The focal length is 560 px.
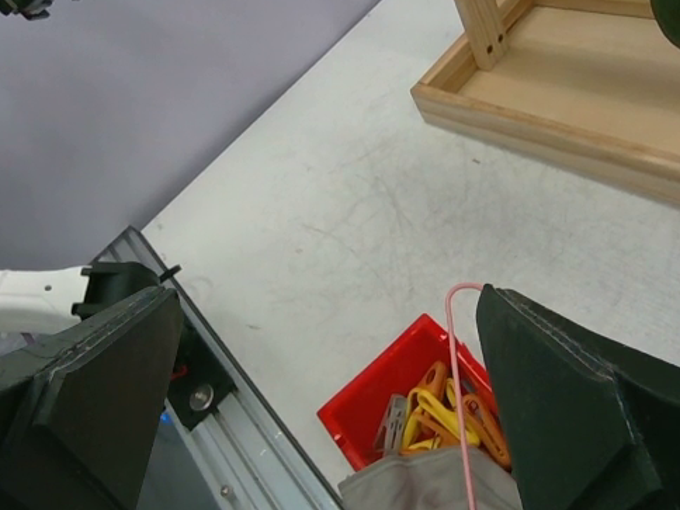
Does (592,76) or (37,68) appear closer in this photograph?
(592,76)

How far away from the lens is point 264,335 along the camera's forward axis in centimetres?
61.8

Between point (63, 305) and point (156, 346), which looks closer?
point (156, 346)

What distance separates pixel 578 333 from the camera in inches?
4.09

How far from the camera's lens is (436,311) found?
0.537 meters

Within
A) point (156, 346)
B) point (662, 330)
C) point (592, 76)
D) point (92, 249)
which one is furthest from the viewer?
point (92, 249)

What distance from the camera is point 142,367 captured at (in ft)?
0.408

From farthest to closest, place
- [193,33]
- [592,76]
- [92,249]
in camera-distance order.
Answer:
[92,249]
[193,33]
[592,76]

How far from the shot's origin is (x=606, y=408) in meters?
0.080

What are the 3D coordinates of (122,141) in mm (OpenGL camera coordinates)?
(-311, 163, -777)

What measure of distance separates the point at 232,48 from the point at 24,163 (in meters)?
0.331

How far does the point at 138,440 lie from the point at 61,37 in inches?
27.51

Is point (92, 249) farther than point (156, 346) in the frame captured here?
Yes

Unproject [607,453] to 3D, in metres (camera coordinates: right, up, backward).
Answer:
(0.038, -0.028, -0.080)

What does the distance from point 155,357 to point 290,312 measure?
0.488 metres

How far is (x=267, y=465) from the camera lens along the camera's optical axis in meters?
0.527

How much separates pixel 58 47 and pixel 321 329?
48.4 cm

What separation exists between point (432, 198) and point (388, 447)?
0.277m

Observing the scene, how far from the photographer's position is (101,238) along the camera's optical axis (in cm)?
83.1

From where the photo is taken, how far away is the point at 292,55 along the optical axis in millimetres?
868

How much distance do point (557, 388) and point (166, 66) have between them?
0.777 meters

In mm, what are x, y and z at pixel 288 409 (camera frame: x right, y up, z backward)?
(-51, -151, -551)

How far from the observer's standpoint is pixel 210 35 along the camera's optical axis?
0.775m
